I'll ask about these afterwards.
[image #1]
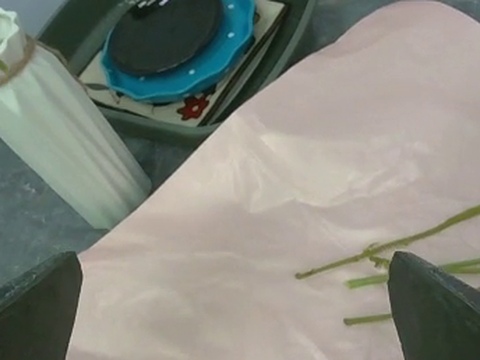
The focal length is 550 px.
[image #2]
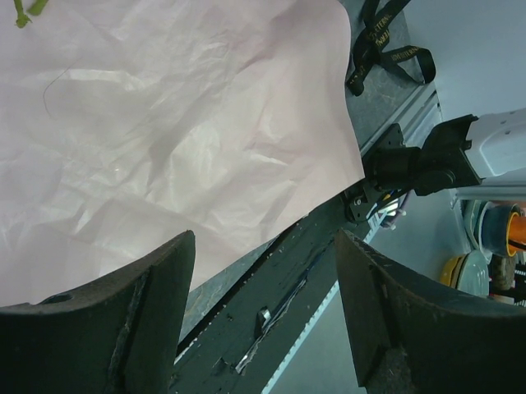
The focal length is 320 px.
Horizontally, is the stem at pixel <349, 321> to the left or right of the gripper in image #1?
Right.
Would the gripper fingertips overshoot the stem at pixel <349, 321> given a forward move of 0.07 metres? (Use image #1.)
Nope.
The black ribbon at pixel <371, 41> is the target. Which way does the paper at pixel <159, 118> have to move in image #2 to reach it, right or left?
Right.
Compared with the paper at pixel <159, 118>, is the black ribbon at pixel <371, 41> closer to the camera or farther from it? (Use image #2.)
Farther.
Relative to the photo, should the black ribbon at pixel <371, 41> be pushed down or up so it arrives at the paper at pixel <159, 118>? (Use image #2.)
Down.
